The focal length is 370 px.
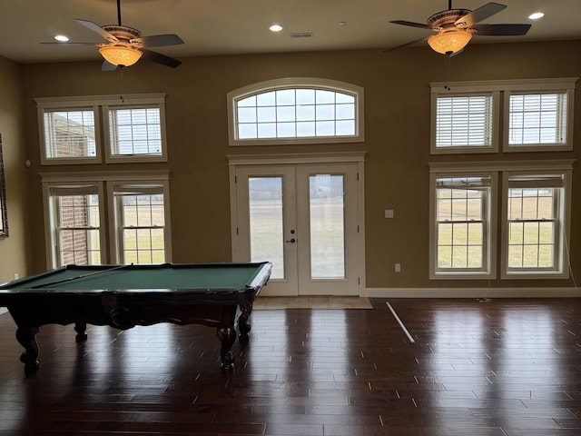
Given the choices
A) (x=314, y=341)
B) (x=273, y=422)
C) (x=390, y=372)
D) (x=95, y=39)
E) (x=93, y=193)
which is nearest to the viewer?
(x=273, y=422)

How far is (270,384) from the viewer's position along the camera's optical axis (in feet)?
10.1

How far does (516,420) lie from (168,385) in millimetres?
2631

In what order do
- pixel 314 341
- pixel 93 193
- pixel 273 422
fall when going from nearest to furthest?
pixel 273 422, pixel 314 341, pixel 93 193

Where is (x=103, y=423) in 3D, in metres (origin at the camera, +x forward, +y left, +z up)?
(2.58, 1.30, -1.44)

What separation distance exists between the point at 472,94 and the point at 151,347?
17.8 ft

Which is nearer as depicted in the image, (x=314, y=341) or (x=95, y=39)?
(x=314, y=341)

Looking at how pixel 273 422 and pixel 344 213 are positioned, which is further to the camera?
pixel 344 213

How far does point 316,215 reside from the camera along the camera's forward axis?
5676 mm

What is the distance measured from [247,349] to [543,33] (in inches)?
219

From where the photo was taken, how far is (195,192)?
5.69 m

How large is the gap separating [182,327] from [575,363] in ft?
13.2

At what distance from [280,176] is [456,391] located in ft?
12.1

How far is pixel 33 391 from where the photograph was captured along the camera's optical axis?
3010mm

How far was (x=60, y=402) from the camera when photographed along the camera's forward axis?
285 cm

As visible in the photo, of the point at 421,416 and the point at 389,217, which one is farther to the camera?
the point at 389,217

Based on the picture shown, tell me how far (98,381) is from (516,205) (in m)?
5.74

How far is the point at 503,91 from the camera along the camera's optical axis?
5324 mm

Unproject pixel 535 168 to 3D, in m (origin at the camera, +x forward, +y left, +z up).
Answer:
(5.33, -3.53, 0.71)

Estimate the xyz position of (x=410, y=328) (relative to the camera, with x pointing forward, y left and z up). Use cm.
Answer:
(429, -140, -128)

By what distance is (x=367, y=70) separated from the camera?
5441 millimetres

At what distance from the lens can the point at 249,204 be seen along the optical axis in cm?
570

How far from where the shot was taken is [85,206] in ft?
19.1
